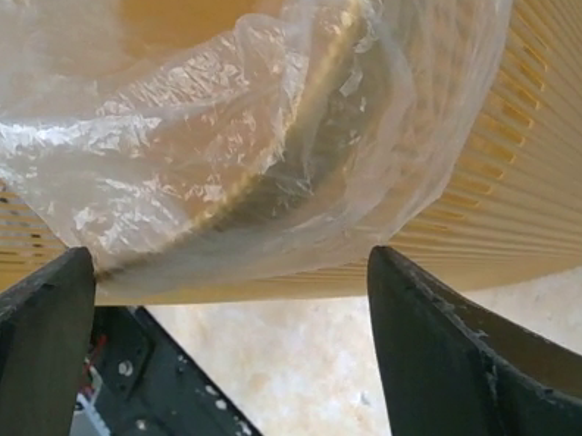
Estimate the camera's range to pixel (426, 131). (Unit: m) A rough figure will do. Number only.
0.14
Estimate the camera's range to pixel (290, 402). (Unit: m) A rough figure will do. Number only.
0.49
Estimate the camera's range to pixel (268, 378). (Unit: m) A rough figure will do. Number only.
0.51
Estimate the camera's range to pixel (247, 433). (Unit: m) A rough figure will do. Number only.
0.51
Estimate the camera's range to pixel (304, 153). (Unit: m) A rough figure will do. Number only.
0.12
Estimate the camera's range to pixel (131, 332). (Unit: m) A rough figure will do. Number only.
0.61
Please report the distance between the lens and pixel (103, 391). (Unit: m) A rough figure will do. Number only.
0.63
